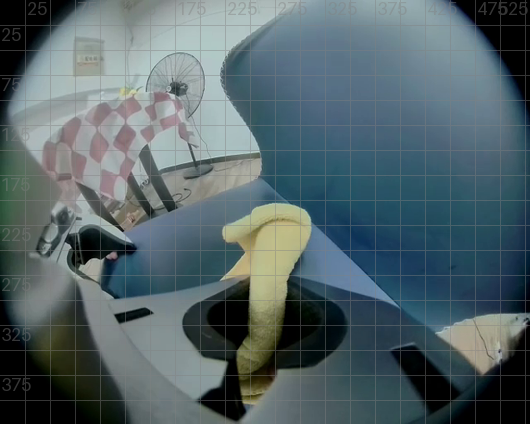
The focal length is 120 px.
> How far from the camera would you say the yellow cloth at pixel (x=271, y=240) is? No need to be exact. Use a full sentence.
In camera coordinates, the yellow cloth at pixel (x=271, y=240) has a depth of 0.09 m.
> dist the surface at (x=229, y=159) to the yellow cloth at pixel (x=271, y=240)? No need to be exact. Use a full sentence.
distance from the surface at (x=229, y=159) to the yellow cloth at pixel (x=271, y=240) is roughly 1.90 m
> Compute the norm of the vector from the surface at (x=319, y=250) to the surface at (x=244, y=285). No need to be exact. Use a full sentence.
Measured point to point, the surface at (x=319, y=250) and the surface at (x=244, y=285) are 0.10 m apart.
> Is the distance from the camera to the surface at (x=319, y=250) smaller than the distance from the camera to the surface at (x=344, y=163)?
No.
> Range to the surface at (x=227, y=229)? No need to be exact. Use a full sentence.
The distance between the lens and the surface at (x=227, y=229) is 0.10 m.
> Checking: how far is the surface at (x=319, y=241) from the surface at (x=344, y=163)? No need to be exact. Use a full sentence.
The actual distance between the surface at (x=319, y=241) and the surface at (x=344, y=163) is close to 0.10 m.
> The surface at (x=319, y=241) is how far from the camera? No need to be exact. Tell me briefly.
The surface at (x=319, y=241) is at a depth of 0.15 m.
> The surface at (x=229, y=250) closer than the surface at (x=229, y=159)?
Yes.
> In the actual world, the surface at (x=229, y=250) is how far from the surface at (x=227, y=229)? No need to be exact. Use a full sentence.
Between the surface at (x=229, y=250) and the surface at (x=227, y=229), the distance is 0.06 m.
